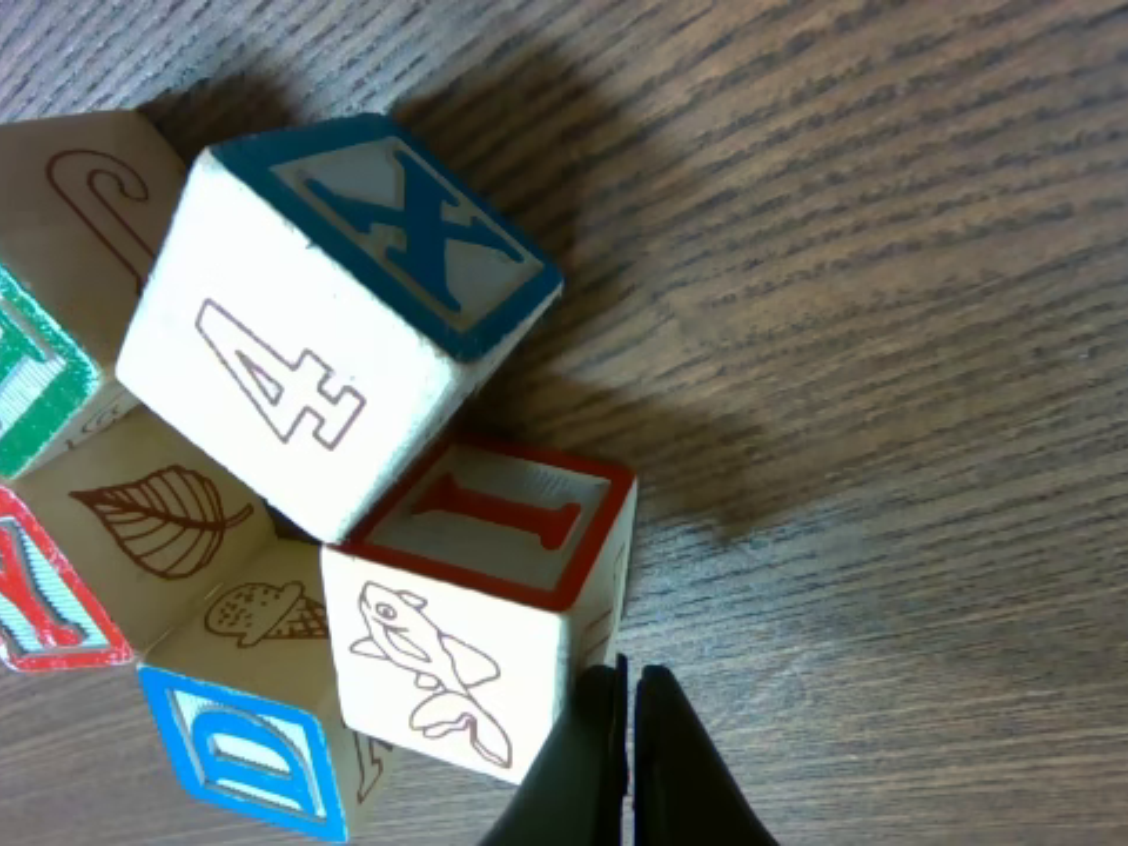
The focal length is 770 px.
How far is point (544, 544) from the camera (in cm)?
8.9
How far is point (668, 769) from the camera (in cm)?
6.6
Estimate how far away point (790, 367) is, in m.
0.09
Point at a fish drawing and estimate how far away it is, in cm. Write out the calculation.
Location: (405, 638)
Opposite edges: (363, 617), (508, 743)
Apparent span = √((508 − 363)² + (743 − 617)²) = 192 px
Actual span ≈ 2.3 cm
Distance from the camera = focal length × actual span / apparent span = 770 × 2.3 / 192 = 9.2 cm
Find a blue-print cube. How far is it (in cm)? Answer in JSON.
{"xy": [269, 755], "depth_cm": 10.8}
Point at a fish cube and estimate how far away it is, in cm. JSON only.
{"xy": [478, 572], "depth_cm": 8.3}
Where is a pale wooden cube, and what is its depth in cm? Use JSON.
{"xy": [351, 290], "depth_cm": 6.7}
